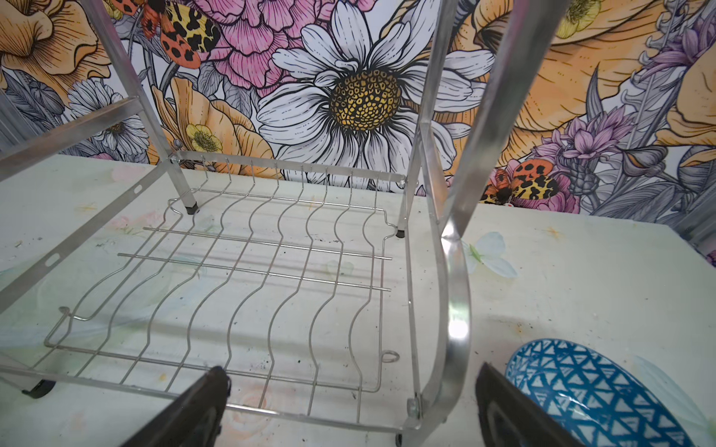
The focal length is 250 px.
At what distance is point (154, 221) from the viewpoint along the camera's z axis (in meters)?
0.360

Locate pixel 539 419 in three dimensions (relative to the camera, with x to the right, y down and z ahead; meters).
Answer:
(0.049, 0.044, 0.064)

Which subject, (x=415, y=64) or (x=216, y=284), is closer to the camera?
(x=216, y=284)

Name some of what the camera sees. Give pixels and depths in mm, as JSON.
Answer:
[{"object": "dish rack", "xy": [459, 309], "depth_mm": 118}]

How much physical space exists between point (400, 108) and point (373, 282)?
0.240 meters

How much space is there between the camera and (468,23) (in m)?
0.297

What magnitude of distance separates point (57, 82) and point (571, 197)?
87.1 cm

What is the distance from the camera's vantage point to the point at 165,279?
29.4 centimetres

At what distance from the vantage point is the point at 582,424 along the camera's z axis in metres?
0.204

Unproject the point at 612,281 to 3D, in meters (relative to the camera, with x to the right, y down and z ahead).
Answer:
(0.340, 0.054, 0.325)

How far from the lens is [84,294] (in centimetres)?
27.6

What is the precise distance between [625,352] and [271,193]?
48.2cm

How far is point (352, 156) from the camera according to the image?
425 mm

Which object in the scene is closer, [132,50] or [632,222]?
[132,50]

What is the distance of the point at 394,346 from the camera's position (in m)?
0.253

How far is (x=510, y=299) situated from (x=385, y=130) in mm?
279

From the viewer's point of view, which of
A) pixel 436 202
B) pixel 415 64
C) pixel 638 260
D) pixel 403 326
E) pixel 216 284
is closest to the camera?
pixel 436 202

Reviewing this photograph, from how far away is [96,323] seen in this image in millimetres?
255
